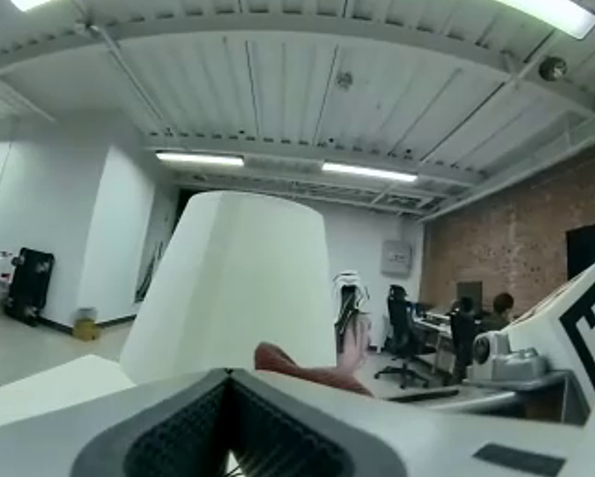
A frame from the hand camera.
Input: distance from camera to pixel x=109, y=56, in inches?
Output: Close to 76.4 inches.
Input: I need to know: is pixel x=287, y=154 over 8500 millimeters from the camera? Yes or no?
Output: No.
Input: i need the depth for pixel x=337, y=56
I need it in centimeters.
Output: Pixel x=337, y=56 sits about 211.5 centimeters away.
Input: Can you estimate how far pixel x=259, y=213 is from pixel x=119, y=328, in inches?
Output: ~156.2 inches
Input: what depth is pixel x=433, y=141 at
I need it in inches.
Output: Depth: 129.6 inches.
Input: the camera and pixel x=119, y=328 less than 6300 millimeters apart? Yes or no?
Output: Yes.
